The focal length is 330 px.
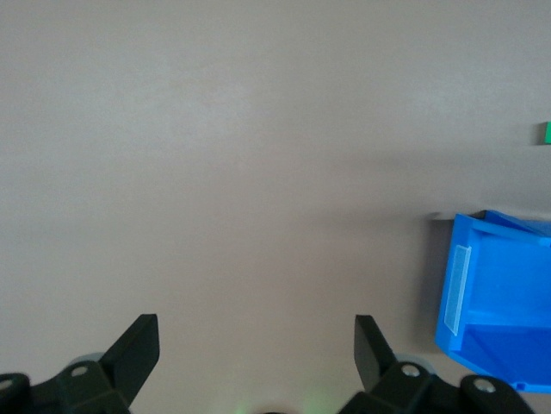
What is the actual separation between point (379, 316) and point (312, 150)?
0.33m

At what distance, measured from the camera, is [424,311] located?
620 millimetres

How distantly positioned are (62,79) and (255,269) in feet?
1.52

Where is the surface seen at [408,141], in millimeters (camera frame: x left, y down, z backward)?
(-216, -115, -551)

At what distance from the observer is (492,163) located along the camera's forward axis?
0.55 m

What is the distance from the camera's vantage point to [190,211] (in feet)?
1.96

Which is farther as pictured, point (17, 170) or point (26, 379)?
point (17, 170)

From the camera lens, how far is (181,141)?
1.868ft

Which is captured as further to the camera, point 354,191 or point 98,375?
point 354,191

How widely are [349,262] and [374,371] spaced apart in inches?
19.57

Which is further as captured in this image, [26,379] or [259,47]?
[259,47]

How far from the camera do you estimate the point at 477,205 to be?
1.872 feet

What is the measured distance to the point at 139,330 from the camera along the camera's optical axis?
0.13 metres

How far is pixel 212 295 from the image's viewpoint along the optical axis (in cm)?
63.3

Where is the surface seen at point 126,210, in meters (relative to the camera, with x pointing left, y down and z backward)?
(0.274, -0.001, -0.603)

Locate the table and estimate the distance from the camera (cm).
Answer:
(257, 336), 64.9 cm

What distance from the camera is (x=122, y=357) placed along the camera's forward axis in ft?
0.38

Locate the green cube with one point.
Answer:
(549, 132)

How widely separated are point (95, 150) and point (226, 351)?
449mm
